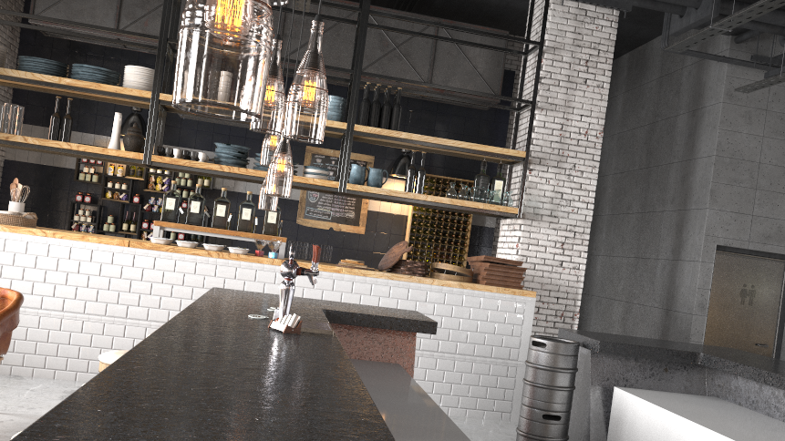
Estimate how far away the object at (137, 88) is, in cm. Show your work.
Endpoints: (123, 85), (150, 90)
Real size ≈ 28.0 cm
Apparent size = √((150 - 123)² + (90 - 85)²) = 27 px
Focal length ≈ 810 px
Distance = focal length · real size / apparent size = 810 · 28.0 / 27 = 840.0 cm
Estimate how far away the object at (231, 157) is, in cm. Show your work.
Endpoints: (214, 158), (247, 158)
Real size ≈ 33.6 cm
Apparent size = 247 - 214 = 33 px
Distance = focal length · real size / apparent size = 810 · 33.6 / 33 = 824.7 cm
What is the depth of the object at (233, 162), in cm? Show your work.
Endpoints: (214, 158), (247, 163)
Real size ≈ 33.7 cm
Apparent size = √((247 - 214)² + (163 - 158)²) = 33 px
Distance = focal length · real size / apparent size = 810 · 33.7 / 33 = 827.2 cm
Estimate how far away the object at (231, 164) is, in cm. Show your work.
Endpoints: (217, 164), (246, 166)
Real size ≈ 28.9 cm
Apparent size = √((246 - 217)² + (166 - 164)²) = 29 px
Distance = focal length · real size / apparent size = 810 · 28.9 / 29 = 807.2 cm
